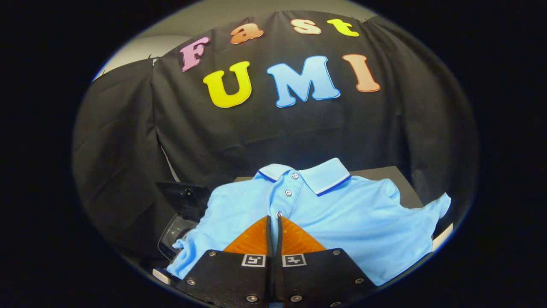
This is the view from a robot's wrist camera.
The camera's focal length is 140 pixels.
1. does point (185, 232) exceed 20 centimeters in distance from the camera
Yes.
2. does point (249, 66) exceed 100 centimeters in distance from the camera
No.
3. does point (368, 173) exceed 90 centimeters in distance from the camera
No.
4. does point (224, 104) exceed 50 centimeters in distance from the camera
Yes.
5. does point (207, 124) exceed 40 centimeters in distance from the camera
Yes.
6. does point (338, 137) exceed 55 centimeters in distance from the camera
Yes.
